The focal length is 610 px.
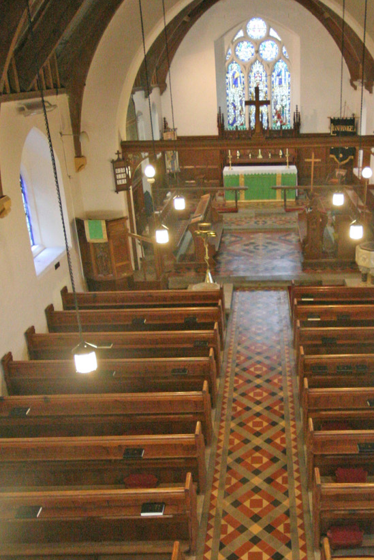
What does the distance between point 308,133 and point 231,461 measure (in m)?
17.8

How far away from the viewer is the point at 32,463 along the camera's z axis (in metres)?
7.56

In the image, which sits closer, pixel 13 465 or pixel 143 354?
pixel 13 465

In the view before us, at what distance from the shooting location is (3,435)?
887cm

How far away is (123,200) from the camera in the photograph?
48.0ft

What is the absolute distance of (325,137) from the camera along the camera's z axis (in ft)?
44.1

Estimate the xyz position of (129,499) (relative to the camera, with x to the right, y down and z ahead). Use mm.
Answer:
(-592, 2332, 6482)

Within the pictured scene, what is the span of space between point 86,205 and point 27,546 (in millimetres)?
8711

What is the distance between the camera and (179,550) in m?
5.72

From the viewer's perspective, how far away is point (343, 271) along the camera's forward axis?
15.6 meters

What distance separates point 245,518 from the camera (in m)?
7.36

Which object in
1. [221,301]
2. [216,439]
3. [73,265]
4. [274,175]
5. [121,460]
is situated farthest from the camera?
[274,175]

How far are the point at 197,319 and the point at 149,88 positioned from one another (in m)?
9.56

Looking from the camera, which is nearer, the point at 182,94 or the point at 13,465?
the point at 13,465

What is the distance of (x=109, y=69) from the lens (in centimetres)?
1367

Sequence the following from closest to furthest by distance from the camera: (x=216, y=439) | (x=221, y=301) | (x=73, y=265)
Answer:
1. (x=216, y=439)
2. (x=221, y=301)
3. (x=73, y=265)

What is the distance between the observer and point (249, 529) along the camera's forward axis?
7.18 meters

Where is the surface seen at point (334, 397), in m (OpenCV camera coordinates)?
(2.00, 1.58, 7.93)

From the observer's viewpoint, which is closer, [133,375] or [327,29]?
[133,375]

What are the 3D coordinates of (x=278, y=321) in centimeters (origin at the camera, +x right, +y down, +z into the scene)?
(199, 89, 1278)

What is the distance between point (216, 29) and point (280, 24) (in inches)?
96.5

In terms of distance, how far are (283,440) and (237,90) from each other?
1881 centimetres

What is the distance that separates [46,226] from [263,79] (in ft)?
47.2
